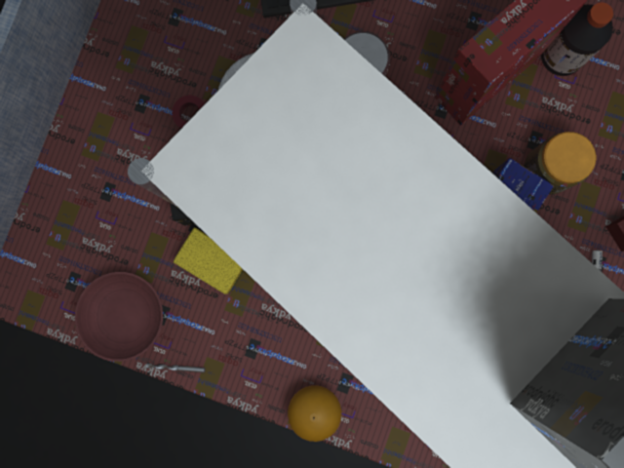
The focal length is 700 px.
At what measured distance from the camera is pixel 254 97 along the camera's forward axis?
50.1 centimetres

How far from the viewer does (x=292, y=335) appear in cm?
107.4

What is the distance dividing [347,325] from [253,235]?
0.091 meters

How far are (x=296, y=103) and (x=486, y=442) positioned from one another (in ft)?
0.884

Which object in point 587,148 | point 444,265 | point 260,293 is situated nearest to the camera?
point 444,265

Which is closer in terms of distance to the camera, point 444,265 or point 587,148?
point 444,265

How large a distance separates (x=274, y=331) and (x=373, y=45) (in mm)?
467

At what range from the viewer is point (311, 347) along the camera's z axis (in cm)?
107.2

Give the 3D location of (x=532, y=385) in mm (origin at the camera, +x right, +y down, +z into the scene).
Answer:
(147, 101, 465)

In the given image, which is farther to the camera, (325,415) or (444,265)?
(325,415)

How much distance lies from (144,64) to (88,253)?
0.314 m

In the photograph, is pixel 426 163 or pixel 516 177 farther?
pixel 516 177

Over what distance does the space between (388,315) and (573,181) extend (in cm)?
59.9

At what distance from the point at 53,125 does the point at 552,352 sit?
2.955 ft

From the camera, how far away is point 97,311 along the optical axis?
108.1 cm

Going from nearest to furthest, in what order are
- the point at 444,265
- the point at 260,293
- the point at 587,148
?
the point at 444,265 < the point at 587,148 < the point at 260,293

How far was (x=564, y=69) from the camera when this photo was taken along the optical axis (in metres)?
1.066

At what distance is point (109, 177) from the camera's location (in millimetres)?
1106

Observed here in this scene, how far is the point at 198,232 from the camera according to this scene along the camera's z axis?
1064mm

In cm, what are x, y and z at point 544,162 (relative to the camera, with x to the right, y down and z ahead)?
(32.8, -10.1, 98.3)

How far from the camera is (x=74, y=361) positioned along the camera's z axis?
2012 millimetres

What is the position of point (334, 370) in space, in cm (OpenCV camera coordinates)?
(3.5, 20.9, 106.8)

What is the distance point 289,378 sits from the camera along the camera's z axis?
3.507ft
